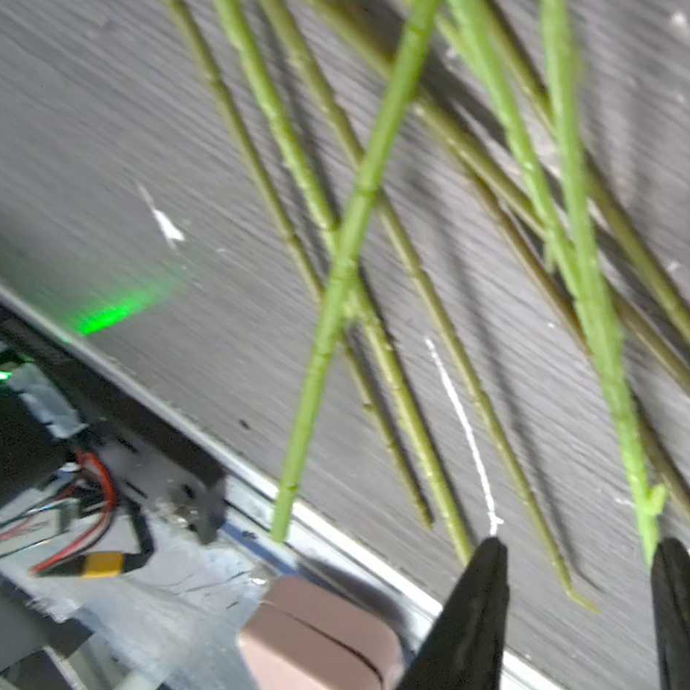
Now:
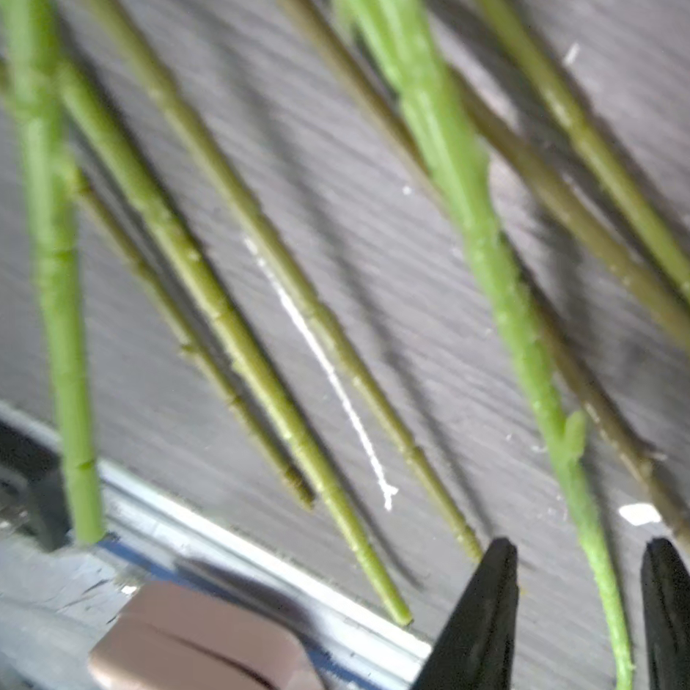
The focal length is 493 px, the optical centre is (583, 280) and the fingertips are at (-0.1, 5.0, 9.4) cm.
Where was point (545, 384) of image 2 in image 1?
[640, 464]
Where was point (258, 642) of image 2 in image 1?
[367, 635]
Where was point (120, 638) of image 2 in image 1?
[265, 620]
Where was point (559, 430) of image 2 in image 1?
[647, 495]
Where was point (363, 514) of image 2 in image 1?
[470, 537]
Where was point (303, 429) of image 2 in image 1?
[439, 470]
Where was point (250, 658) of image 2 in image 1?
[362, 647]
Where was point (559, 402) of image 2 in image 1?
[648, 476]
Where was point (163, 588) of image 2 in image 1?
[293, 582]
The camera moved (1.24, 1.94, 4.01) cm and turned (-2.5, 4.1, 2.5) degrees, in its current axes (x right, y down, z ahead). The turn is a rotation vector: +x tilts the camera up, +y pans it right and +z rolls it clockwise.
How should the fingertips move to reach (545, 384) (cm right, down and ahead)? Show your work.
Same point in image 1: (640, 464)
Lens distortion: small
Without the rotation = (640, 464) rotated by (2.5, -4.1, -2.5) degrees = (611, 437)
Parallax in x = 611 - 545 = 66 px
Pixels from centre = 611 - 583 = 28 px
Depth = (focal length × move right - pixels from centre × move ahead) / parallax = (493 × 1.24 - 28 × 4.01) / 66 = (611.32 - 112.28) / 66 = 499.04 / 66 = 7.6 cm
Right of the camera = (x - centre x) × depth / focal length = (545 - 583) × 7.6 / 493 = -0.6 cm
Down from the camera = (y - centre y) × depth / focal length = (384 - 280) × 7.6 / 493 = 1.6 cm
From the fingertips = (right, down, depth) - fingertips = (-0.6, 1.6, 7.6) - (-0.1, 5.0, 9.4) = (-0.5, -3.4, -1.8) cm
Between the fingers? no
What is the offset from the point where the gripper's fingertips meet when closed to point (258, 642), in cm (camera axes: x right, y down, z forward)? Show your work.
Same point in image 1: (367, 635)
Lens distortion: small
Without the rotation = (367, 635) rotated by (2.5, -4.1, -2.5) degrees = (347, 624)
Parallax in x = 347 - 258 = 89 px
Pixels from centre = 347 - 583 = -236 px
Depth = (focal length × move right - pixels from centre × move ahead) / parallax = (493 × 1.24 - (-236) × 4.01) / 89 = (611.32 - (-946.36)) / 89 = 1557.68 / 89 = 17.5 cm
Right of the camera ≈ -11.5 cm
Down from the camera ≈ 12.0 cm
From the fingertips = (right, down, depth) - fingertips = (-11.5, 12.0, 17.5) - (-0.1, 5.0, 9.4) = (-11.4, 7.0, 8.1) cm
Between the fingers? no
